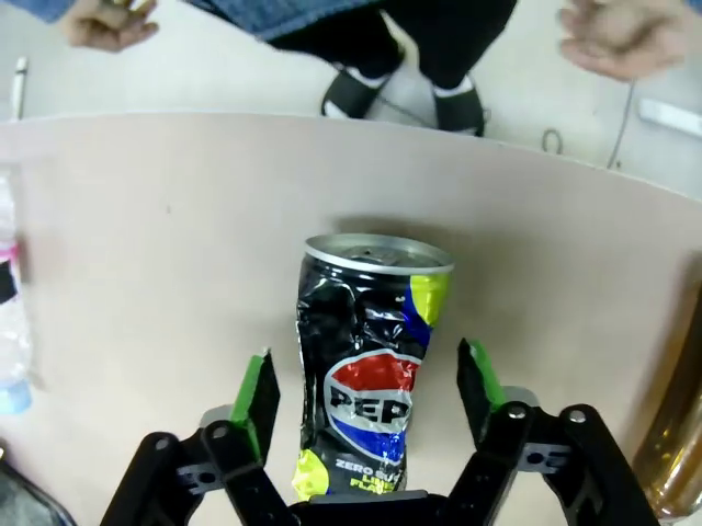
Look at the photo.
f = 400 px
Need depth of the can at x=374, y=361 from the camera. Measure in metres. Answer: Approx. 0.107 metres
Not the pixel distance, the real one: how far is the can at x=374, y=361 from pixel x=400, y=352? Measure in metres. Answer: Approx. 0.008 metres
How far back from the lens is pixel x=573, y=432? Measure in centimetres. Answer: Approx. 8.5 centimetres
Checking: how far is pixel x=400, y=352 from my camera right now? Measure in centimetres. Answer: Approx. 10.7 centimetres
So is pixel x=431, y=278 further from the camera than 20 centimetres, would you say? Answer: No
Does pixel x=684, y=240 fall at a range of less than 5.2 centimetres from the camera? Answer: No
